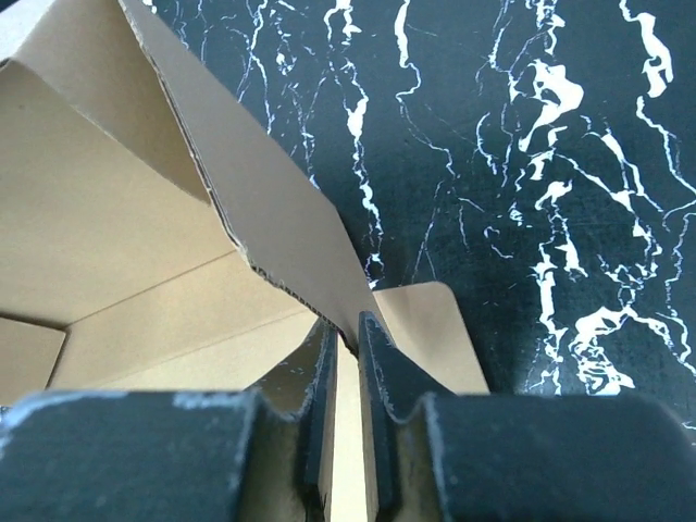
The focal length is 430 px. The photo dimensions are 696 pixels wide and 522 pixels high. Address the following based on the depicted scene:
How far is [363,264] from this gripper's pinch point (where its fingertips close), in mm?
128

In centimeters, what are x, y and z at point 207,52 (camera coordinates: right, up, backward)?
(-11.8, 17.2, -34.2)

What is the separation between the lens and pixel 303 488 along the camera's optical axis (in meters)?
0.061

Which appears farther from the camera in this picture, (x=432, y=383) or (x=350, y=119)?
(x=350, y=119)

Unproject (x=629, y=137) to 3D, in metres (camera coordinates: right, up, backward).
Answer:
(0.156, 0.072, -0.237)

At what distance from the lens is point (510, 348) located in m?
0.241

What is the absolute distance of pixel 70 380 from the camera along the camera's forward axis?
329mm

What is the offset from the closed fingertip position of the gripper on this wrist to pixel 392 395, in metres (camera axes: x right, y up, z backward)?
(0.009, -0.004, 0.071)

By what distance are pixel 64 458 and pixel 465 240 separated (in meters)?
0.245

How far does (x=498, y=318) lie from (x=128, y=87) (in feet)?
0.689

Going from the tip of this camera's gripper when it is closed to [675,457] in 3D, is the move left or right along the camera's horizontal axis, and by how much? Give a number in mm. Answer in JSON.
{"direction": "right", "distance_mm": 25}

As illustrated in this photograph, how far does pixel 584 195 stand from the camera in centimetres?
24.0

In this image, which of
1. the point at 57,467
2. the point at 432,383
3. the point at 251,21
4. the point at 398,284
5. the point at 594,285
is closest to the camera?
the point at 57,467

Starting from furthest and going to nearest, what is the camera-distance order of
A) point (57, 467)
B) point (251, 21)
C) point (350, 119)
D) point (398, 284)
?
point (251, 21), point (350, 119), point (398, 284), point (57, 467)

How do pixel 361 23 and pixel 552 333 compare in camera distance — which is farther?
pixel 361 23

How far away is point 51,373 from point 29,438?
377 millimetres

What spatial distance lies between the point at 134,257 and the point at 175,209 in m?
0.063

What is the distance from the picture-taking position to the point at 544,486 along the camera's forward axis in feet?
0.096

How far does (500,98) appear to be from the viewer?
26.3 cm

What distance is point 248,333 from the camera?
28.8 cm

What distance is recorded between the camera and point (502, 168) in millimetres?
257

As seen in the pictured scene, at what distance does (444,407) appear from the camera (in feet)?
0.110

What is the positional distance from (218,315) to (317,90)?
0.175m

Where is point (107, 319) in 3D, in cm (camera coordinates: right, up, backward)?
(-19.1, -4.2, -33.0)

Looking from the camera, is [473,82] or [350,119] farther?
[350,119]

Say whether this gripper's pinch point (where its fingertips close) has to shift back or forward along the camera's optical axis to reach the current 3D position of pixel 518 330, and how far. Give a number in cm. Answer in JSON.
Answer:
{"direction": "forward", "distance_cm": 9.2}
